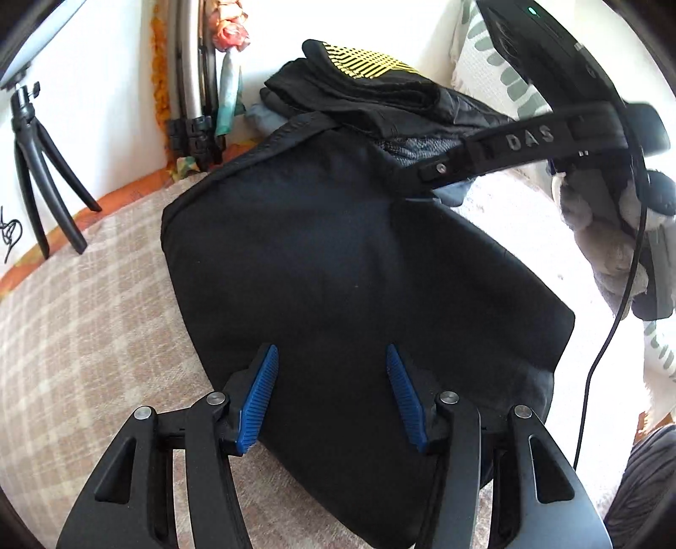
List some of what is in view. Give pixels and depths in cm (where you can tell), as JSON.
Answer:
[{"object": "cushion", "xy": [498, 71]}, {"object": "folded pants", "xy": [338, 270], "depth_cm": 14.5}, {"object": "bed cover", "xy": [85, 338]}]

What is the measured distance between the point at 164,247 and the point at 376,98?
210 mm

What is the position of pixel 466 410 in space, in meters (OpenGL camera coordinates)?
(0.042, -0.041, -0.066)

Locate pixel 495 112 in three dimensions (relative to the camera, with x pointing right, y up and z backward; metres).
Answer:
(0.199, 0.205, -0.223)

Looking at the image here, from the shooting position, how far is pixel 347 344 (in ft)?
0.43

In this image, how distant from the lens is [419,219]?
0.17 metres

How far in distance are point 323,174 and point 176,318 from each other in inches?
5.42

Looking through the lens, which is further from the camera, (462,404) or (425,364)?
(425,364)

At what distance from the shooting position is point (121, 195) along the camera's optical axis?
23.6cm

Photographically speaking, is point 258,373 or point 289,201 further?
point 289,201

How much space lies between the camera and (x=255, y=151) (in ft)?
0.53

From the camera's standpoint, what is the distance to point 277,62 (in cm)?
26.3

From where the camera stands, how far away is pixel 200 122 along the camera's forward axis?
0.20 metres

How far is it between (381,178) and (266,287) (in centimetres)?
10.9

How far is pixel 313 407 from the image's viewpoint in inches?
4.37

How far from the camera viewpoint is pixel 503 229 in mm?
242

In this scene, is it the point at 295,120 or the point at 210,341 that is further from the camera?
the point at 295,120

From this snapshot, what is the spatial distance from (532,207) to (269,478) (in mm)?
441
